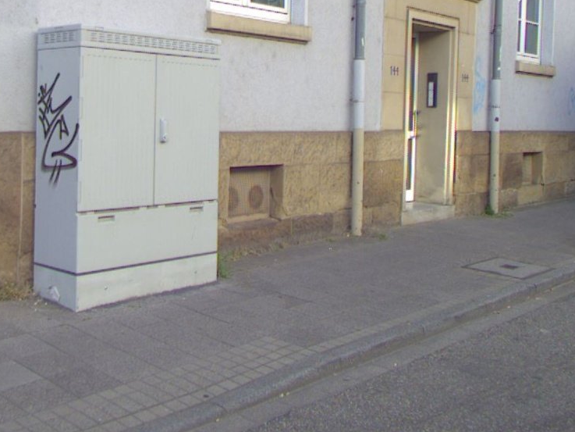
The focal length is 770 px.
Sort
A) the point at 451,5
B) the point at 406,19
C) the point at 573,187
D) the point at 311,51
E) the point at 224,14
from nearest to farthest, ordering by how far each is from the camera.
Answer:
the point at 224,14
the point at 311,51
the point at 406,19
the point at 451,5
the point at 573,187

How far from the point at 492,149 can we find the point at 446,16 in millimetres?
2191

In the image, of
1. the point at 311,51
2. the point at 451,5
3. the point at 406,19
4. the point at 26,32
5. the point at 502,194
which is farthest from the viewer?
the point at 502,194

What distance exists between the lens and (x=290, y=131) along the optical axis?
25.0 ft

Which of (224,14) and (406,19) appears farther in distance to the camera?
(406,19)

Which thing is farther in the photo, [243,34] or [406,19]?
[406,19]

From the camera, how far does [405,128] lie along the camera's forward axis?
9408mm

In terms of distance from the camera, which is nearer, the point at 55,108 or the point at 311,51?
the point at 55,108

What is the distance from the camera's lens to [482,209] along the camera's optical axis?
444 inches

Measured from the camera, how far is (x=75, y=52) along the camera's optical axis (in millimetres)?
4923

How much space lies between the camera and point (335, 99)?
27.1 ft

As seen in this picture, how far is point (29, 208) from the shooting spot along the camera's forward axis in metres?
5.26

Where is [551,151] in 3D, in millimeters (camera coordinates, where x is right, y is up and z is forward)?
(4119, 1035, 13240)

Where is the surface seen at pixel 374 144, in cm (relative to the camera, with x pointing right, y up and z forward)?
(94, 77, 892)

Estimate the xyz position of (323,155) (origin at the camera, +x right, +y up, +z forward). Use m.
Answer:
(0.35, 0.60, 8.13)

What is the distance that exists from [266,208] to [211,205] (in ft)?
5.76

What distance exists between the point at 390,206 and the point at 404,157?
231 centimetres

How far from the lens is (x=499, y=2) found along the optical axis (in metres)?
11.2

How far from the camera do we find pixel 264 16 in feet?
23.2

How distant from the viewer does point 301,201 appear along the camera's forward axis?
7.90 meters

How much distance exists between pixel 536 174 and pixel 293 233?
6638 mm

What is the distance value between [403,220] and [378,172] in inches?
32.7

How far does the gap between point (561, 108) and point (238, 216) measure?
8037 mm
